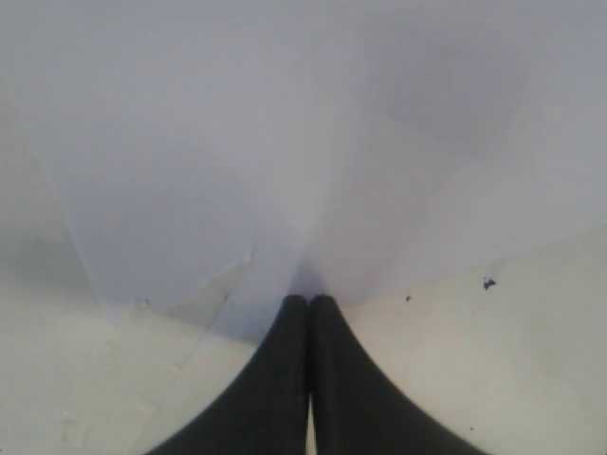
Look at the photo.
real distance pixel x=426, y=258 to pixel x=434, y=305: 0.014 m
estimated depth of pixel x=242, y=61: 0.106 m
pixel x=109, y=406 range from camera: 0.120 m
